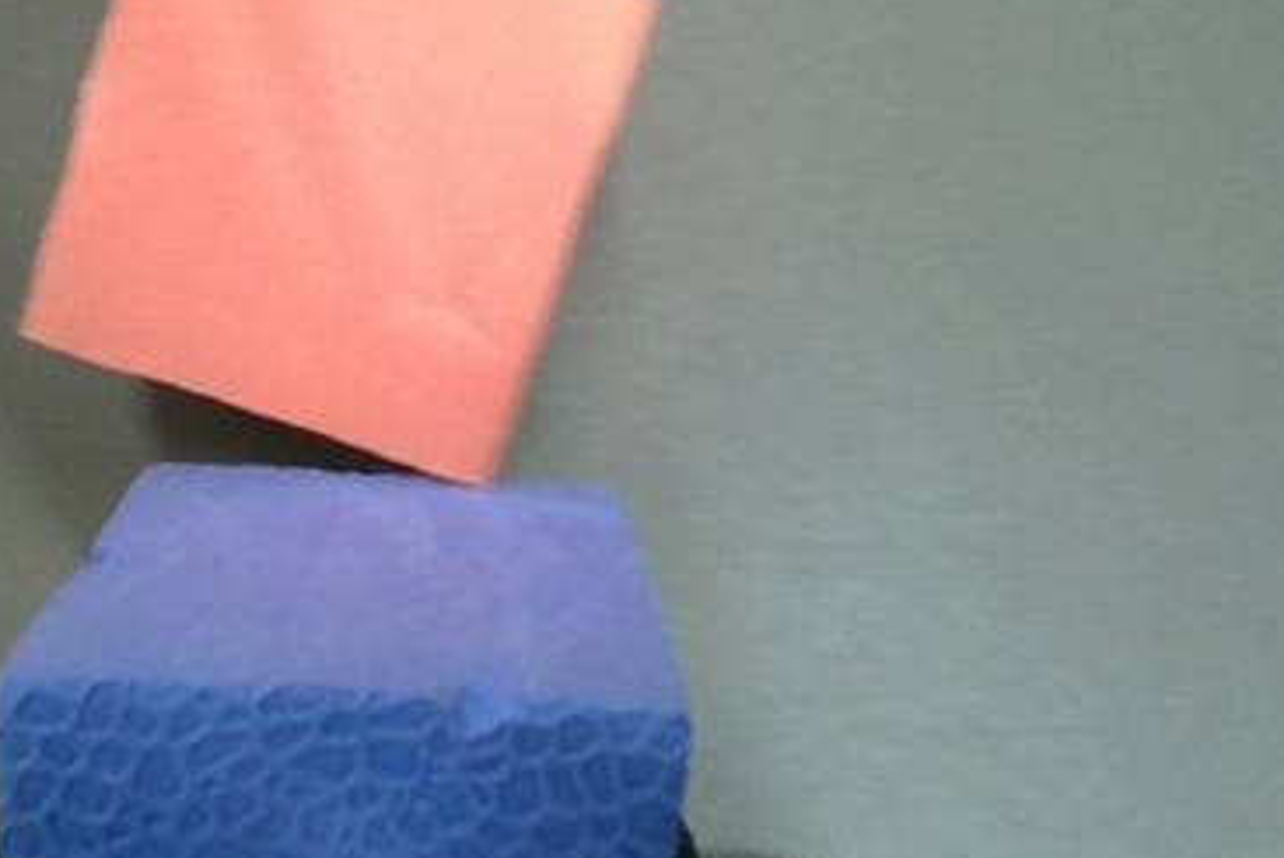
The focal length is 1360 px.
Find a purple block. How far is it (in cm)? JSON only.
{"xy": [337, 824], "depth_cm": 11.4}
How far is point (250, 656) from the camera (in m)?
0.117
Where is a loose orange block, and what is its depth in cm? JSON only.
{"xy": [341, 197], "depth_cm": 15.9}
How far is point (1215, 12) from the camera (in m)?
0.212
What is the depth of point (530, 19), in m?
0.156
